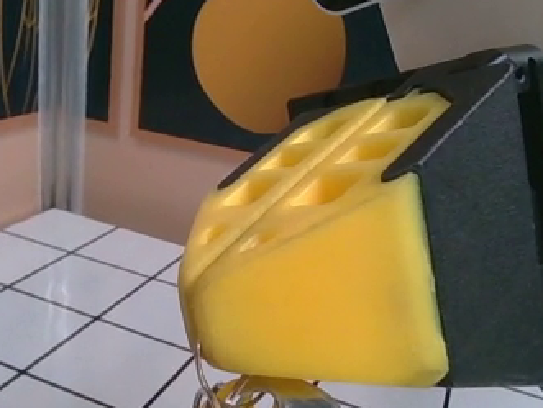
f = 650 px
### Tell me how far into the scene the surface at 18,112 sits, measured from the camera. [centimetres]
75.9 cm.

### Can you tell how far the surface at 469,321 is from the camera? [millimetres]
106 mm.

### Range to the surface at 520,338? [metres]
0.116 m.

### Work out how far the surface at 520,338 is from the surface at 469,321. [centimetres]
1.6 cm.

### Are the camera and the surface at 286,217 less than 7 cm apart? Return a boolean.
False

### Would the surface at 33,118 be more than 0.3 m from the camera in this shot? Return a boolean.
True

